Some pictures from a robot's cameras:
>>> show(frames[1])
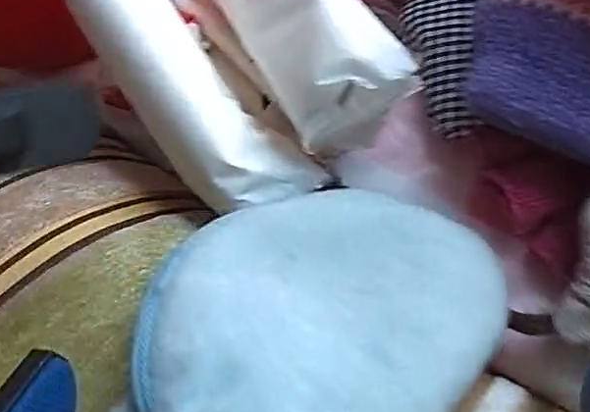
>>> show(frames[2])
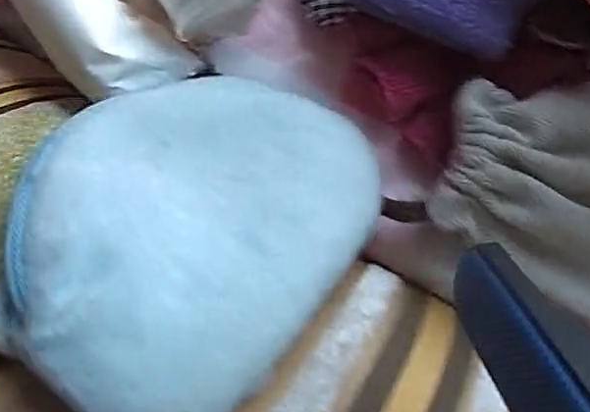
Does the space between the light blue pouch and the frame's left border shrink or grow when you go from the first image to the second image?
shrink
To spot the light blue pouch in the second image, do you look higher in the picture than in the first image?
yes
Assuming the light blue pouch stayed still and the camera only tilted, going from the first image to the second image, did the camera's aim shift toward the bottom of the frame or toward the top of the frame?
toward the bottom of the frame
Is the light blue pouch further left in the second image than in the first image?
yes
